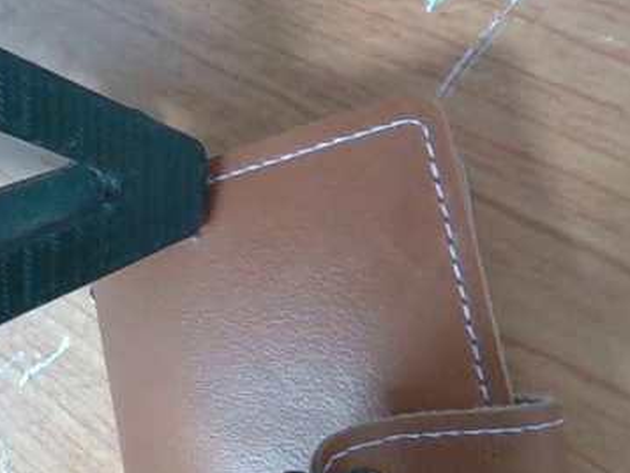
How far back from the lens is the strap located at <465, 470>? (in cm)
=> 9 centimeters.
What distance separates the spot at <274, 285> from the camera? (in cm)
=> 11 centimeters.
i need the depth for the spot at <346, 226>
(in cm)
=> 10 centimeters.
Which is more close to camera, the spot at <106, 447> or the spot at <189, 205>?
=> The spot at <189, 205>.
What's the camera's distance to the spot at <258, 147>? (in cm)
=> 11 centimeters.
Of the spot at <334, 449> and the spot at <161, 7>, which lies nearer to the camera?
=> The spot at <334, 449>.
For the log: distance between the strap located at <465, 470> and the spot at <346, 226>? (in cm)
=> 4 centimeters.
